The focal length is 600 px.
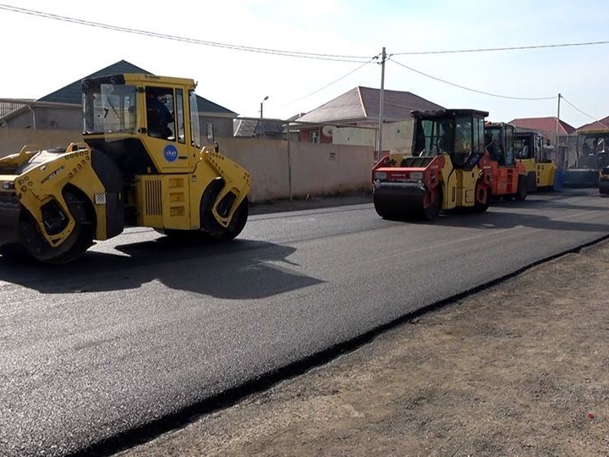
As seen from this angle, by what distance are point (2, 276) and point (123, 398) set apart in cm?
443

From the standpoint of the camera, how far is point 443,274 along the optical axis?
312 inches

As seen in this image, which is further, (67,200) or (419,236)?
(419,236)

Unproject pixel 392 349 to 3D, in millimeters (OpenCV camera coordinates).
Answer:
(727, 1000, 4978)

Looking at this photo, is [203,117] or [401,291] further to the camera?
[203,117]

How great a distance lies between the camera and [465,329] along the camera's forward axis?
18.1 ft

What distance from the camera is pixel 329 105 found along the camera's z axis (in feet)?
146

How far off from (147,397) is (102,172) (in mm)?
5432

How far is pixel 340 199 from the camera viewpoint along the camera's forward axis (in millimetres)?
22757

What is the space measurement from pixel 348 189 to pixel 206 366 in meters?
20.3

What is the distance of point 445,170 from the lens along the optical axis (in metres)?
14.8

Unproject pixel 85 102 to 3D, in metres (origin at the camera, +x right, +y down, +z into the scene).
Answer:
(-3.52, -2.03, 9.92)

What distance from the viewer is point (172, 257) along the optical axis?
901 cm

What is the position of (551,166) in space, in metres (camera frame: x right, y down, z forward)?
(11.17, -2.82, 26.84)

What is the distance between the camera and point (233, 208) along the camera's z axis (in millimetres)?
10628

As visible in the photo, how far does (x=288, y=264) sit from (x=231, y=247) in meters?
1.84

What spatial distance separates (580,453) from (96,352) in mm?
3495

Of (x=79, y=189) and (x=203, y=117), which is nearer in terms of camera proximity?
(x=79, y=189)

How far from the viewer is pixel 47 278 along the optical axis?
294 inches

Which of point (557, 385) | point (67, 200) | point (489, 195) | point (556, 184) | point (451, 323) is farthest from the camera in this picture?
point (556, 184)

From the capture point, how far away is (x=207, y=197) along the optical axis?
10.2m

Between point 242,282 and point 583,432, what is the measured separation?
461 cm

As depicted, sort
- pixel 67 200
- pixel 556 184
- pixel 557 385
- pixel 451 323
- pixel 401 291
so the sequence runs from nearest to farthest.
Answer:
pixel 557 385
pixel 451 323
pixel 401 291
pixel 67 200
pixel 556 184
